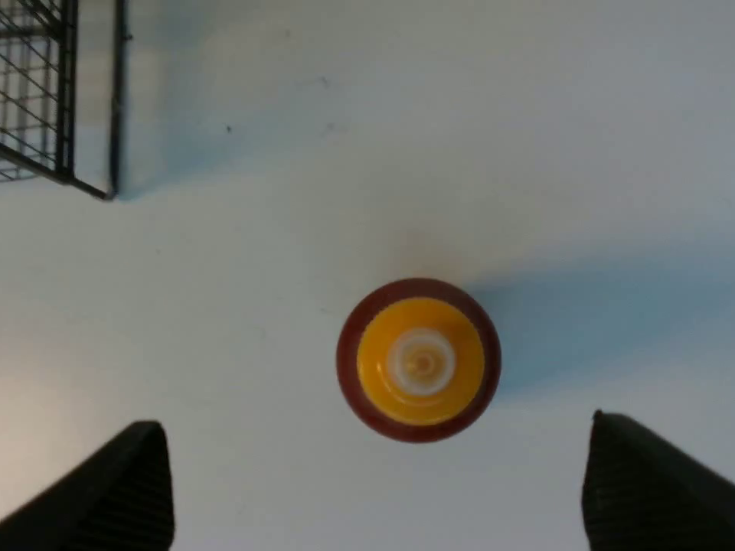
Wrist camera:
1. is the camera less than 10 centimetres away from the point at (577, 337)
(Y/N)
N
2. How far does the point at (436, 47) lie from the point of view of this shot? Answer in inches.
13.6 inches
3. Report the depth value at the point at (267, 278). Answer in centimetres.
33.1 centimetres
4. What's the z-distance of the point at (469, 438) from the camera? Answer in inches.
12.3 inches
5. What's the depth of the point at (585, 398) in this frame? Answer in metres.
0.312 metres
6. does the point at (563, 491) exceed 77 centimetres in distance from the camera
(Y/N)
N
